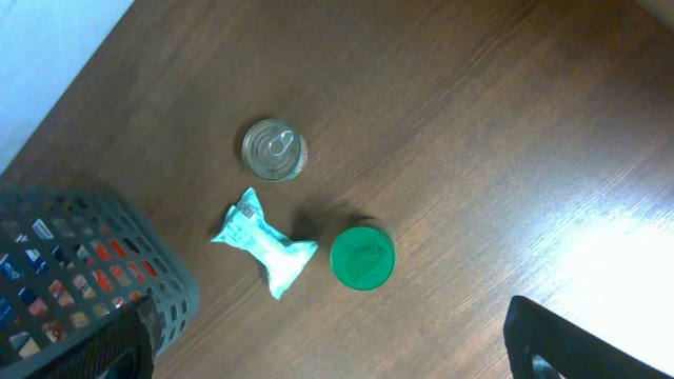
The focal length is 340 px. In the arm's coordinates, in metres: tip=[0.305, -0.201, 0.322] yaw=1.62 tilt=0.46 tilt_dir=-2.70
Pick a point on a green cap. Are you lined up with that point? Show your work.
Green cap: pixel (363, 247)
Spot straight below the gripper: (385, 216)
Gap right in the picture ≈ -0.018 m
Gap up in the picture ≈ -0.026 m
Picture right, in the arm's axes = (cos(yaw), sin(yaw)) = (cos(1.62), sin(1.62)) = (-0.049, 0.999)
Picture up, in the arm's axes = (-sin(yaw), cos(yaw)) = (-0.999, -0.049)
Move = gap right × picture right + gap up × picture up = -0.018 × (-0.049, 0.999) + (-0.026) × (-0.999, -0.049) = (0.027, -0.017) m
Goal = tip + move = (0.305, -0.201) + (0.027, -0.017) = (0.332, -0.218) m
Distance to move = √(0.027² + (-0.017)²) = 0.032 m
Lined up (within 0.02 m)? 0.032 ≥ 0.02, so no
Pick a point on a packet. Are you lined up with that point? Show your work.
Packet: pixel (249, 235)
Spot straight below the gripper: (385, 216)
Gap right in the picture ≈ -0.162 m
Gap up in the picture ≈ -0.024 m
Picture right, in the arm's axes = (cos(yaw), sin(yaw)) = (cos(1.62), sin(1.62)) = (-0.049, 0.999)
Picture up, in the arm's axes = (-sin(yaw), cos(yaw)) = (-0.999, -0.049)
Move = gap right × picture right + gap up × picture up = -0.162 × (-0.049, 0.999) + (-0.024) × (-0.999, -0.049) = (0.032, -0.161) m
Goal = tip + move = (0.305, -0.201) + (0.032, -0.161) = (0.337, -0.362) m
Distance to move = √(0.032² + (-0.161)²) = 0.164 m
Lined up (within 0.02 m)? 0.164 ≥ 0.02, so no
